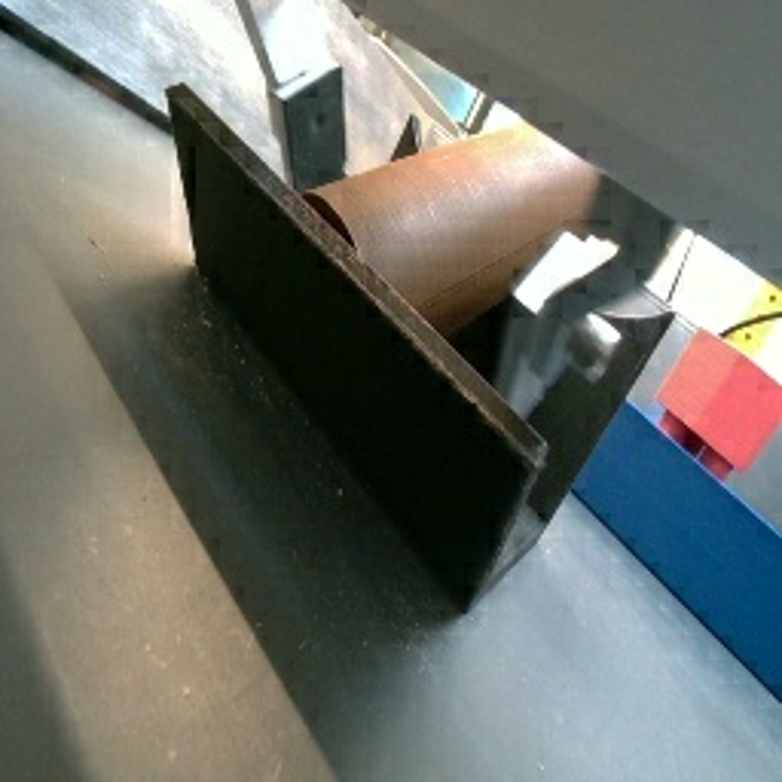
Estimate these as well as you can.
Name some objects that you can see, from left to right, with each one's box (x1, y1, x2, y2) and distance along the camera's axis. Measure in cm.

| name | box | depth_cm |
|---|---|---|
| brown cylinder | [305, 122, 602, 336] | 12.1 |
| blue metal beam | [574, 403, 782, 700] | 24.7 |
| red plastic block | [657, 330, 782, 477] | 26.2 |

